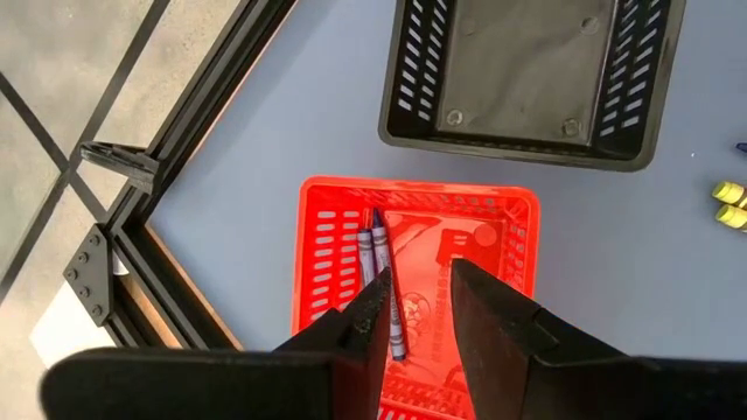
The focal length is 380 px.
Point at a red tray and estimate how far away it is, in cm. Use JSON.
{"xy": [349, 233], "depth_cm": 23.0}
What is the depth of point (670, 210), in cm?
18.5
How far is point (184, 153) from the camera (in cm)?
29.0
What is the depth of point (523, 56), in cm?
20.5
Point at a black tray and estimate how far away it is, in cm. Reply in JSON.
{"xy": [526, 70], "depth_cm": 20.5}
